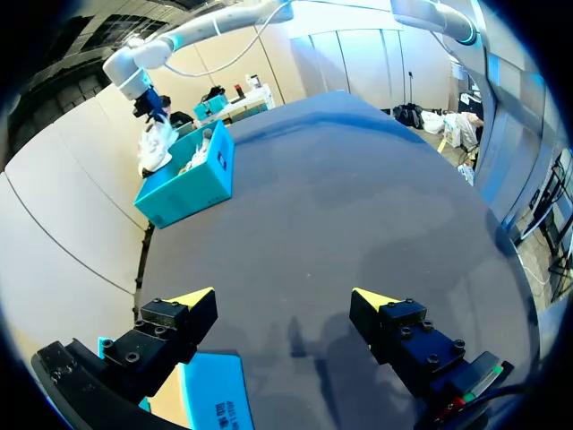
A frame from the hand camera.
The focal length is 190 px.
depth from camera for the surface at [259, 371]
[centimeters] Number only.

24.1

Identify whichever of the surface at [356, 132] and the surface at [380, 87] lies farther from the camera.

surface at [380, 87]

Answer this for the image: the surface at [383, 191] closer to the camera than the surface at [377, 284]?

no

